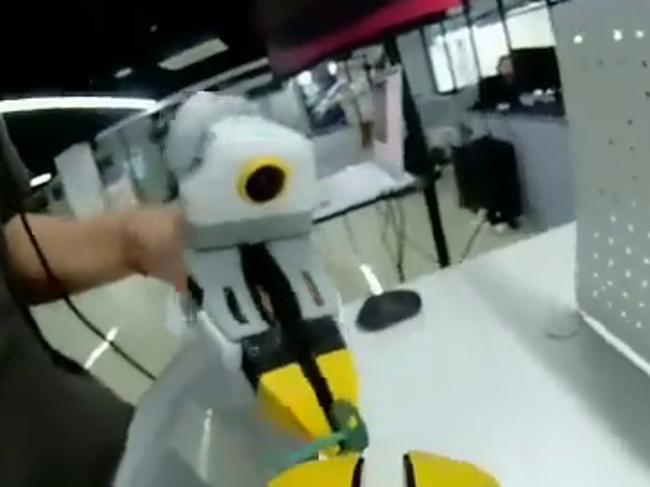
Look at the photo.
**Question:** Determine the distance from the spot at pixel (468, 239) to the green hook at (341, 437). Answer in cm. Reply in plain English.
**Answer:** Best guess: 252.5 centimeters.

**Question:** Quick sanity check: the spot at pixel (468, 239) more than 400 centimeters out from the camera?
**Answer:** No.

**Question:** Distance of the spot at pixel (514, 144) relative to the spot at pixel (441, 305)? Answer in cm. Reply in plain English.
**Answer:** Best guess: 230.9 centimeters.

